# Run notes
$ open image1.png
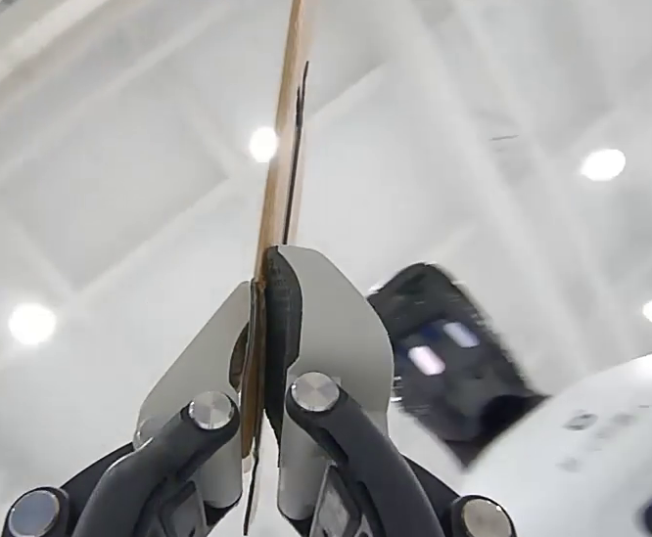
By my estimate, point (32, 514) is 66 mm from the camera.
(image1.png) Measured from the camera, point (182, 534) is 77 mm away.
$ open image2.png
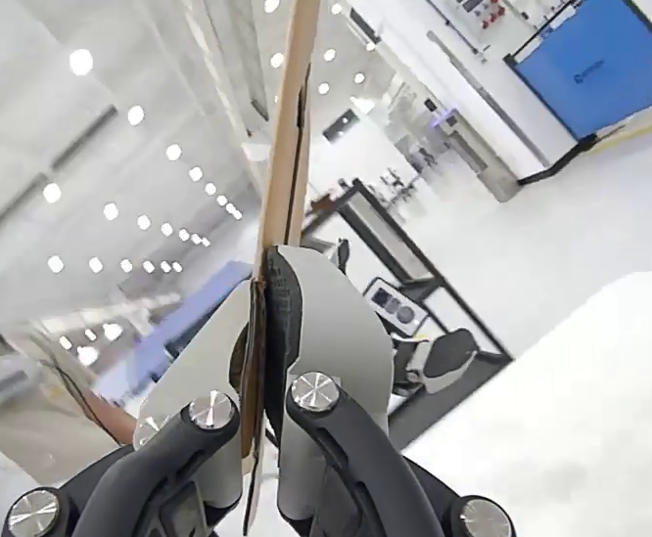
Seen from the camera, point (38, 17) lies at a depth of 3346 mm.
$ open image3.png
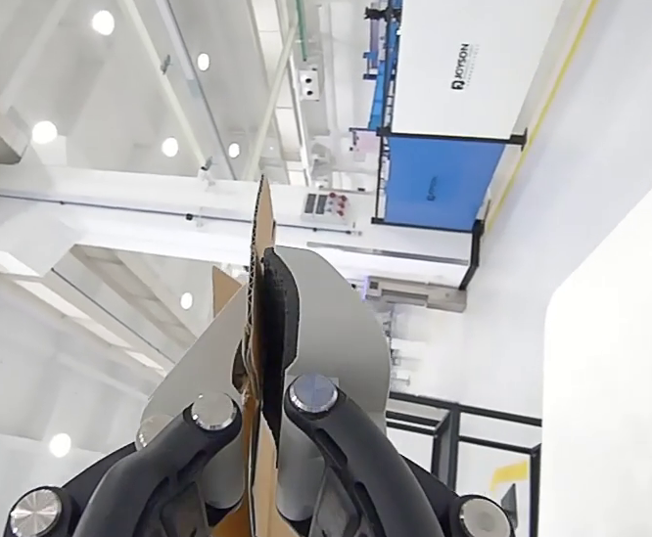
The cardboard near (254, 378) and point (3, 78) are 4154 mm apart.
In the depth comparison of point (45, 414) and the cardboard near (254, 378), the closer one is the cardboard near (254, 378).
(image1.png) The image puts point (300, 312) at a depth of 102 mm.
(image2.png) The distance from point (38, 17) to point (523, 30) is 3712 mm.
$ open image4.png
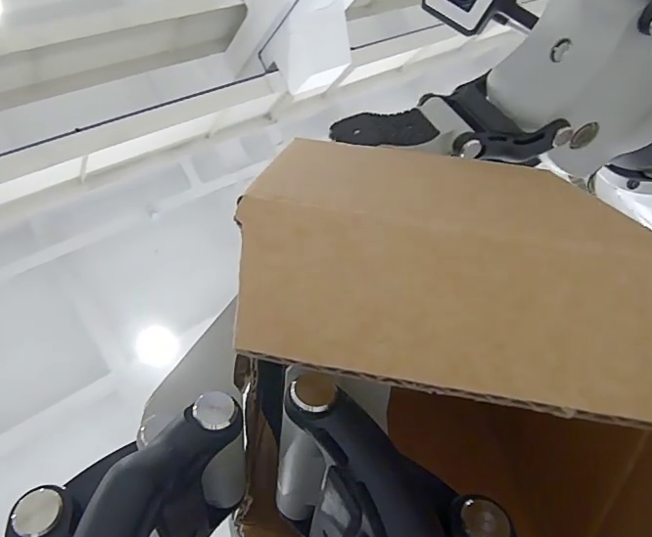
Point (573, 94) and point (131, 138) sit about 3333 mm from each other.
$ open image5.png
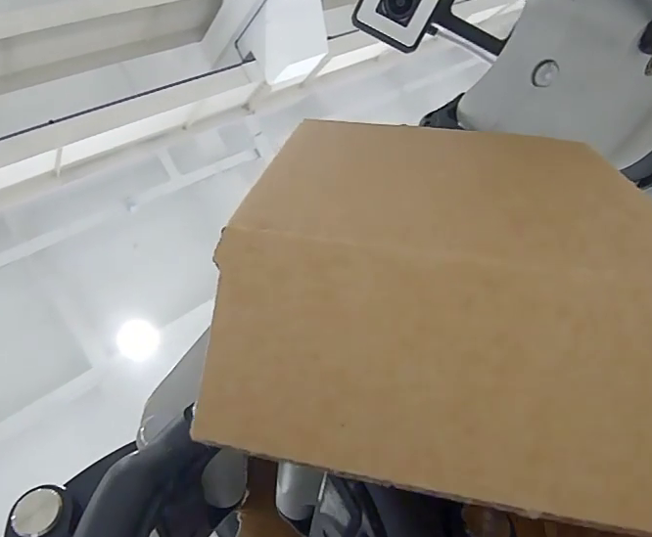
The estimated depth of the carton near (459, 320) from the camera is 70 mm.
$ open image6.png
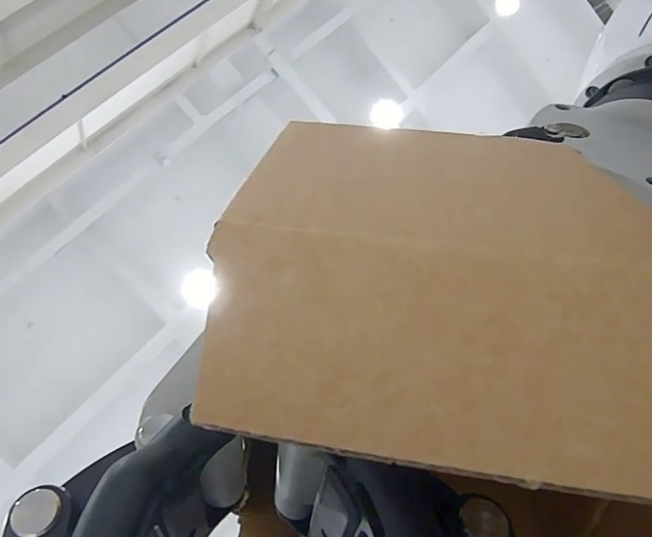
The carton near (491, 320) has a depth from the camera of 70 mm.
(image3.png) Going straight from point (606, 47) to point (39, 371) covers 4657 mm.
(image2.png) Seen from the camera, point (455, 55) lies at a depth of 3503 mm.
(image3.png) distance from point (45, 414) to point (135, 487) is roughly 4748 mm
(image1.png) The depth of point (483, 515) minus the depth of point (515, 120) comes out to -3333 mm.
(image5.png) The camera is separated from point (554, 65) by 149 mm.
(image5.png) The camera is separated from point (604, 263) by 79 mm.
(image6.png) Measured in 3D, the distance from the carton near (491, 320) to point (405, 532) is 32 mm.
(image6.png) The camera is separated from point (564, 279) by 76 mm.
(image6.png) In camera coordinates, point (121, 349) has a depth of 3413 mm.
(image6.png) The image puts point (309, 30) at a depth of 3754 mm.
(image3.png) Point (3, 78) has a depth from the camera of 3199 mm.
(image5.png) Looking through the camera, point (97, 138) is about 3001 mm away.
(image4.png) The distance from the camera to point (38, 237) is 3244 mm.
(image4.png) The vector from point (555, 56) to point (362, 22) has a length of 4596 mm.
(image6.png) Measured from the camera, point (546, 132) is 164 mm away.
